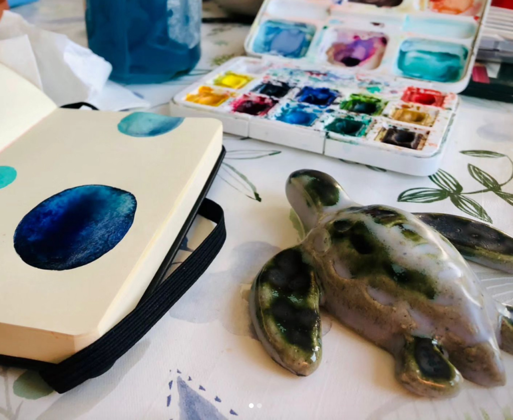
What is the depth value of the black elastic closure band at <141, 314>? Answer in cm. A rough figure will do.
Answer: 24 centimeters
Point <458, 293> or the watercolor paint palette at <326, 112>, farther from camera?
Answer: the watercolor paint palette at <326, 112>
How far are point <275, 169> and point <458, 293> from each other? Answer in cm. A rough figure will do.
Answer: 13 centimeters
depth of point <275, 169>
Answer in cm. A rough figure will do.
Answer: 33 centimeters
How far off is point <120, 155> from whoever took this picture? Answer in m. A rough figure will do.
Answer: 0.29 meters
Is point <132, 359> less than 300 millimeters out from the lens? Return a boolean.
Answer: true
